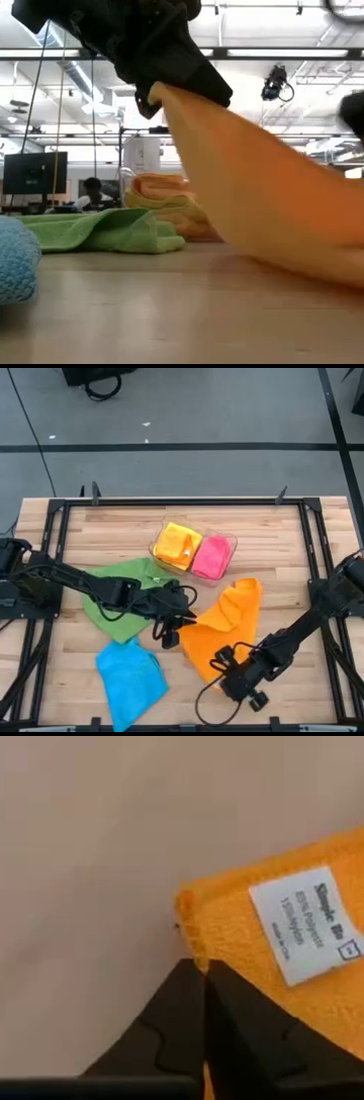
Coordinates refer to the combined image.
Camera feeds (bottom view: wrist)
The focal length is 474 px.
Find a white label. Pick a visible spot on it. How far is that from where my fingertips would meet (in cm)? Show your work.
Where the fingertips would meet: pixel (207, 977), depth: about 10.9 cm
White label: pixel (306, 928), depth: about 11.9 cm
Forward = object depth - fingertip depth = 11.9 - 10.9 = 1.0 cm
Right of the fingertips: about 2.6 cm
Down from the fingertips: about -1.0 cm
Straight-line distance = sqrt(forward^2 + right^2 + down^2) = sqrt(1.0^2 + 2.6^2 + (-1.0)^2) = 3.0 cm
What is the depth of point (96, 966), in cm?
12.3
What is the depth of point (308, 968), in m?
0.117
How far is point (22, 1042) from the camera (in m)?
0.120
